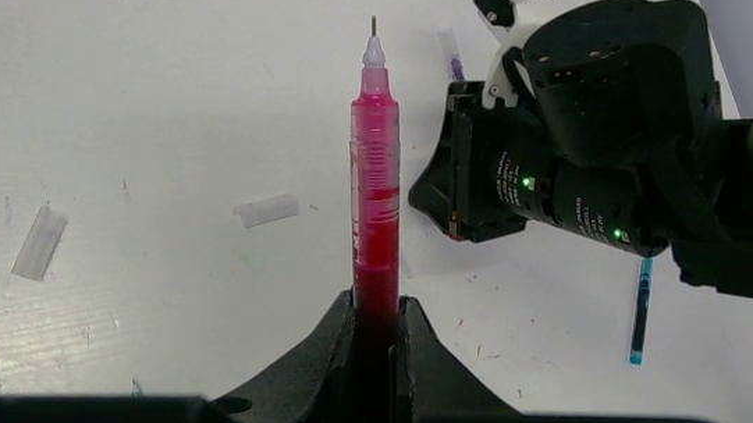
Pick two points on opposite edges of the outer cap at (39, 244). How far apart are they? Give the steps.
Real size ≈ 4.2 cm
Edges: (25, 278), (54, 211)
Size in the image = √((54 - 25)² + (278 - 211)²) = 73 px
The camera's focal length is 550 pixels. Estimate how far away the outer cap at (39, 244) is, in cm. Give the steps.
Depth = focal length × real size / size in the image = 550 × 4.2 / 73 = 31.6 cm
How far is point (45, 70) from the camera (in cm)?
34.6
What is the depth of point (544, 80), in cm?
23.0
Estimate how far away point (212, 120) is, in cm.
38.8
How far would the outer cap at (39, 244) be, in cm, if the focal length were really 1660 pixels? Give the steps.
Depth = focal length × real size / size in the image = 1660 × 4.2 / 73 = 95.5 cm
